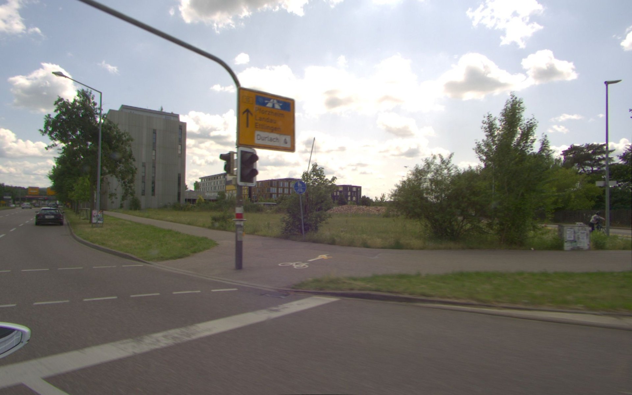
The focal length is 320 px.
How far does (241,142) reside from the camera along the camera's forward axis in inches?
334

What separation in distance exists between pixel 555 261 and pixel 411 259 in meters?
4.89

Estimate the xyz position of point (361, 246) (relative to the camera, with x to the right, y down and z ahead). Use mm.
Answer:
(1824, 1669, 13140)

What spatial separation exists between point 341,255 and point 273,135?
15.2 feet

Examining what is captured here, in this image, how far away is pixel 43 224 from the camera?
23202 millimetres

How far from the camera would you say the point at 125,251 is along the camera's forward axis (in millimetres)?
10895

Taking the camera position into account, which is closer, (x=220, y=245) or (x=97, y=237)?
(x=220, y=245)

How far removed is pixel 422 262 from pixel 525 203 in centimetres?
682

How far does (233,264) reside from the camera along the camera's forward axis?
31.1 feet

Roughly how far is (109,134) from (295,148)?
2464 centimetres

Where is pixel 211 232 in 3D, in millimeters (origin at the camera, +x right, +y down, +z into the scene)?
(-6314, 1672, 19409)

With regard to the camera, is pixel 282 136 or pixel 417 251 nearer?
pixel 282 136

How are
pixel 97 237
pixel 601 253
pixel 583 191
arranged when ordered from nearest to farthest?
pixel 601 253 < pixel 97 237 < pixel 583 191

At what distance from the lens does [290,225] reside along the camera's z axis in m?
16.2

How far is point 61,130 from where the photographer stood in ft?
83.7

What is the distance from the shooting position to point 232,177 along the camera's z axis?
884cm

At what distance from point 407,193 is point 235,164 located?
7889 mm

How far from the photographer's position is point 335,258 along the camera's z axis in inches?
409

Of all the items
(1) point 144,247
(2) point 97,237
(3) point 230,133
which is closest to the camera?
(3) point 230,133

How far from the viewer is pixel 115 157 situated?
93.5ft

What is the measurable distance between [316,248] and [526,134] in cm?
1015

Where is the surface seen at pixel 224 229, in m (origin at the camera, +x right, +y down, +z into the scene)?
(-6.10, 1.65, 21.46)

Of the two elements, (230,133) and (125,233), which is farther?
(125,233)
